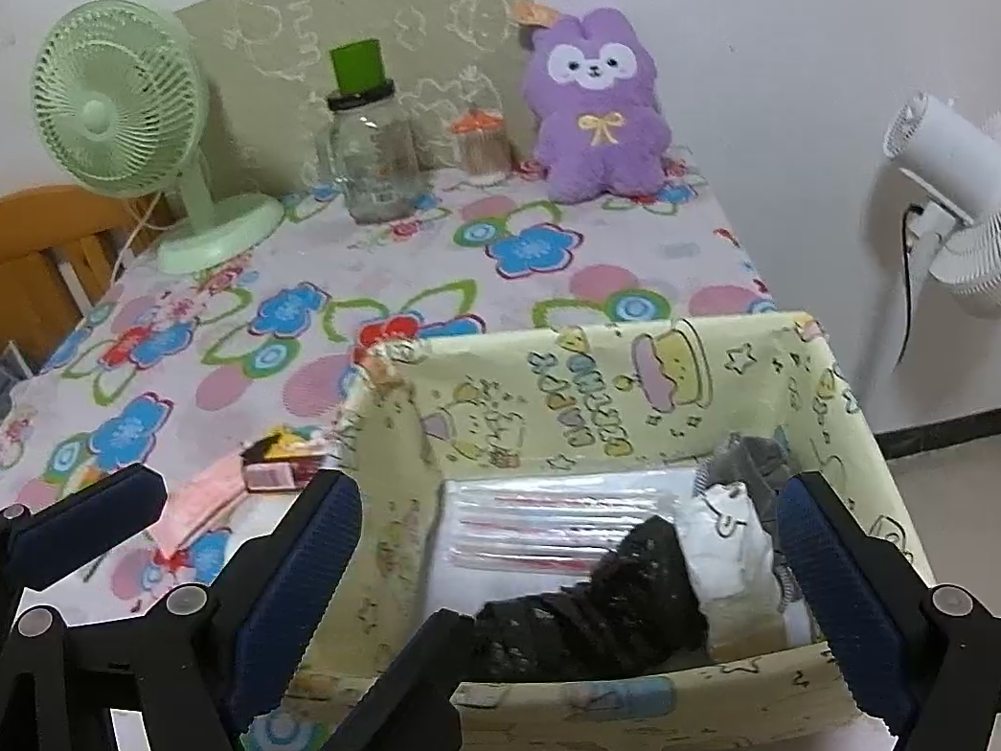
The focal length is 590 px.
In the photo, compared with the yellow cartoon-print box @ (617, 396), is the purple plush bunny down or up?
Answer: Up.
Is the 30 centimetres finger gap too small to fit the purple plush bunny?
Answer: No.
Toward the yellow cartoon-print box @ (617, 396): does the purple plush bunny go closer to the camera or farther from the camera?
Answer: Closer.
